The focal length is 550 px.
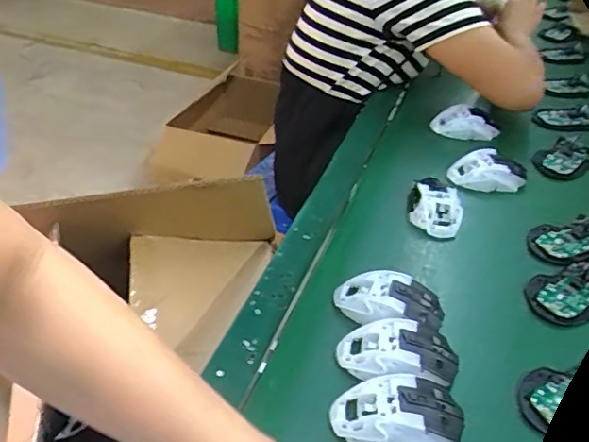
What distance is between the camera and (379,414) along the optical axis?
0.48 m

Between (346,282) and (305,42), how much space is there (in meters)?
0.56

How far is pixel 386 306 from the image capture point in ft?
1.90

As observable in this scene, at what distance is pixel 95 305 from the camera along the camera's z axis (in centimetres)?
31.6

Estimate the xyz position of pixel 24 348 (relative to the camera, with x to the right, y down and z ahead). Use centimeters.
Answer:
(-15.1, 7.1, 30.8)

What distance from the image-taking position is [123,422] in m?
0.31

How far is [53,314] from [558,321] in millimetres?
523

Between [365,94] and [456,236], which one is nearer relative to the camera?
[456,236]

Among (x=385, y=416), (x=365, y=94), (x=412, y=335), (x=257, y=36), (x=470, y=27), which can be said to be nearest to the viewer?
(x=385, y=416)

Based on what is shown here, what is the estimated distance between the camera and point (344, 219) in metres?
0.75

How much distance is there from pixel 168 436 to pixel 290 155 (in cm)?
87.3

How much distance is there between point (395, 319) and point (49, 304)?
1.144 feet

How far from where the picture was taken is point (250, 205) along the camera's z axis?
61.6 cm

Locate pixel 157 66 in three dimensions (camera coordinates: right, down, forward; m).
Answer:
(-0.698, -0.784, 2.803)

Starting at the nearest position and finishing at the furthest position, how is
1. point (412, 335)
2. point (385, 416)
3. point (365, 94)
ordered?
1. point (385, 416)
2. point (412, 335)
3. point (365, 94)

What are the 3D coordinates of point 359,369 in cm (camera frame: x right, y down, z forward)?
(6.2, 14.4, 53.2)

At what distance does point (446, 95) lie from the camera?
3.401 ft

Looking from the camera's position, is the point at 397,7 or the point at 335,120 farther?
the point at 335,120

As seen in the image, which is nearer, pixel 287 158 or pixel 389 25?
pixel 389 25

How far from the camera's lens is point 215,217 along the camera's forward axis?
0.64 metres

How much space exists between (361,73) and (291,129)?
0.645 ft

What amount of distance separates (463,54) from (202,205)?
1.758ft

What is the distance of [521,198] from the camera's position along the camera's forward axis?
31.64 inches
